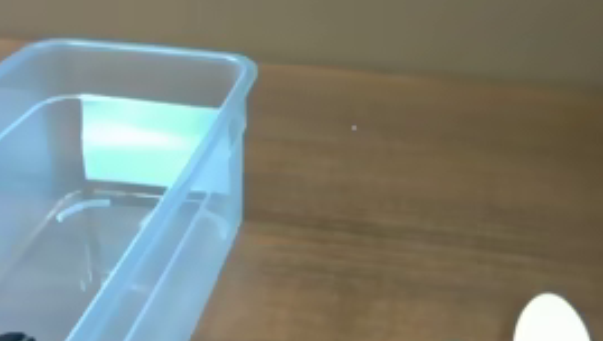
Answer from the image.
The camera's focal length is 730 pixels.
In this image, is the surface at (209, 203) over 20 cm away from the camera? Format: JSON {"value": true}
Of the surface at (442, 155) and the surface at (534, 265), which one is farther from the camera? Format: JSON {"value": "surface at (442, 155)"}
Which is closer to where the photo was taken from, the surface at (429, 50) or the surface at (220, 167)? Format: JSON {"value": "surface at (220, 167)"}
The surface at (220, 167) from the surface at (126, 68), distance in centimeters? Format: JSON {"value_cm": 9.4}
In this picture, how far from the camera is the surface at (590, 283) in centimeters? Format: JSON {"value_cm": 38.8}
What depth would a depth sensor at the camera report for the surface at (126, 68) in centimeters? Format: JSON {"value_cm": 41.5}
